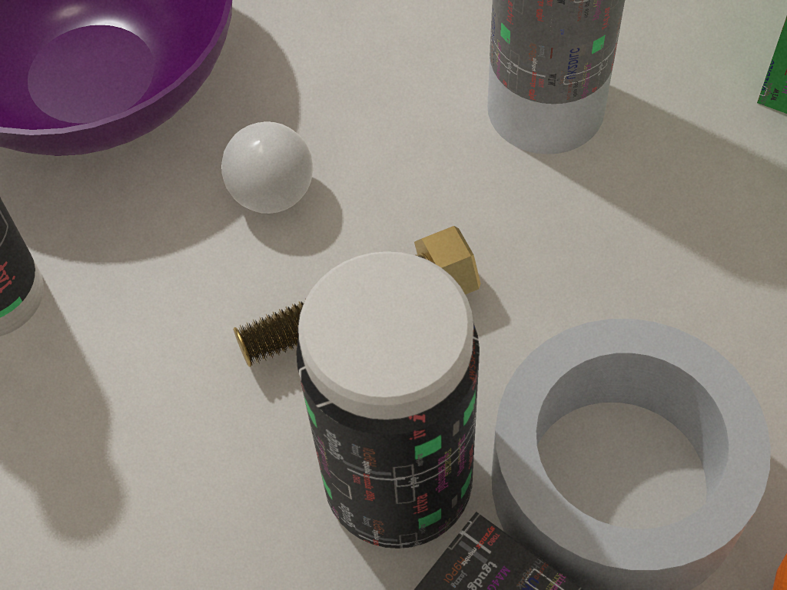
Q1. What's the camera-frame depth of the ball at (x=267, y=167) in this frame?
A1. The depth is 583 mm.

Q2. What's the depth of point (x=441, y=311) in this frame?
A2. The depth is 423 mm.

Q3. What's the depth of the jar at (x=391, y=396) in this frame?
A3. The depth is 408 mm.

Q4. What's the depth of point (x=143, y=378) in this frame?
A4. The depth is 575 mm.

